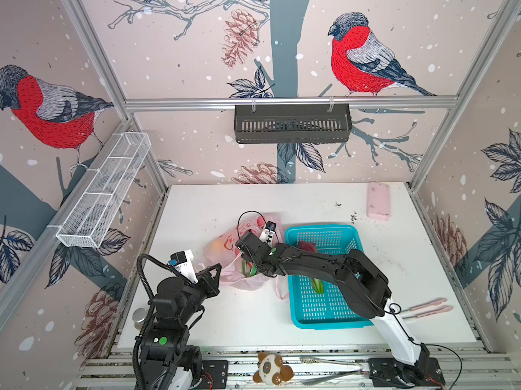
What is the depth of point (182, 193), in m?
1.259
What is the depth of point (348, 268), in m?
0.590
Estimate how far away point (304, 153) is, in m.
1.181
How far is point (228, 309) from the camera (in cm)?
87.9
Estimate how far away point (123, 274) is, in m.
0.968
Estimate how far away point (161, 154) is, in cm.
116.0
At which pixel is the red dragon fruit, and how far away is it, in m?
(302, 245), 0.932 m
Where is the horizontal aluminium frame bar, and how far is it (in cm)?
(129, 103), 96.3 cm
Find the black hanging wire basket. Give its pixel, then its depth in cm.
(276, 123), 109.9 cm
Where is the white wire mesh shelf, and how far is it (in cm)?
(93, 210), 74.5 cm
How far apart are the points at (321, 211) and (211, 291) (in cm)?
63.6
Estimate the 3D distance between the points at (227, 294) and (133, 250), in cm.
44.9
